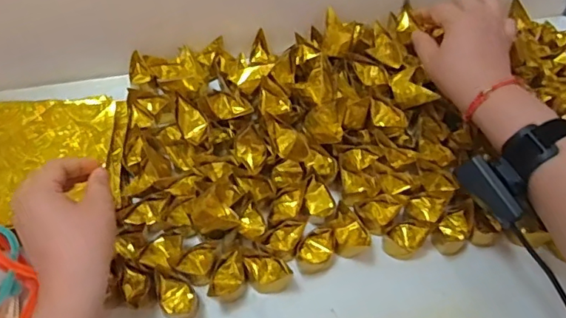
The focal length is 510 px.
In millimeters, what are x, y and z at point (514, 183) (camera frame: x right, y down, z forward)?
(209, 22, 465)

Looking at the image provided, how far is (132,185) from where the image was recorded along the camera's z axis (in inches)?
21.85

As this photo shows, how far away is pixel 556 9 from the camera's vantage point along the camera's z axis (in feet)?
2.325

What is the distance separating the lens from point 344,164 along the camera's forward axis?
55.6cm

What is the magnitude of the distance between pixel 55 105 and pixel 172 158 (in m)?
0.147

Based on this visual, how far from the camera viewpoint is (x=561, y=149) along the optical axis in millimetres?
438

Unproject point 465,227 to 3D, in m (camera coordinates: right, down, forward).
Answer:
(0.188, 0.070, 0.528)

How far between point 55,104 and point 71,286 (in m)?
0.267

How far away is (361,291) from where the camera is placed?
0.511m

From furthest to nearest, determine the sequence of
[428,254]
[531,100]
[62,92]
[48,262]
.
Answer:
[62,92] → [428,254] → [531,100] → [48,262]

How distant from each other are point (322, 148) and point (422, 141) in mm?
115

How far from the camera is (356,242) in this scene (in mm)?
517

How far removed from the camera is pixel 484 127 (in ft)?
1.602

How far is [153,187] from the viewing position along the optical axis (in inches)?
20.98

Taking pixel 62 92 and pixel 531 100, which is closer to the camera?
pixel 531 100

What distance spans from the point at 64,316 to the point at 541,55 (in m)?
0.611

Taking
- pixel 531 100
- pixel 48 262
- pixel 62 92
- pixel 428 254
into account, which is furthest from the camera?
pixel 62 92

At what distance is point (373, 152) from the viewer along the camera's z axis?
1.869 ft

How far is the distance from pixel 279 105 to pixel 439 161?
18.9 centimetres

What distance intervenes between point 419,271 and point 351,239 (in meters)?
0.079

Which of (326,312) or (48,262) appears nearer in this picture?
(48,262)

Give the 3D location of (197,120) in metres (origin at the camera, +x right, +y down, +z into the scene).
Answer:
(-0.093, -0.042, 0.559)

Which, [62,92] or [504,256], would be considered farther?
[62,92]
